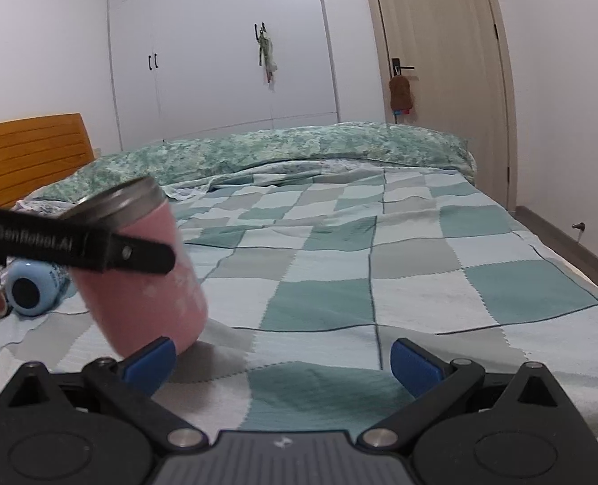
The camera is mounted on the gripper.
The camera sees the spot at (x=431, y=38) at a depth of 1.74 m.
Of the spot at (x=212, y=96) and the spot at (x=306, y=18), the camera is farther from the spot at (x=212, y=96).
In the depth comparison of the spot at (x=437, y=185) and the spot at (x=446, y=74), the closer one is the spot at (x=437, y=185).
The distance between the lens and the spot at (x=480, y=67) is 1.73 m.
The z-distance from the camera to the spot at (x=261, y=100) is 2.09 m.
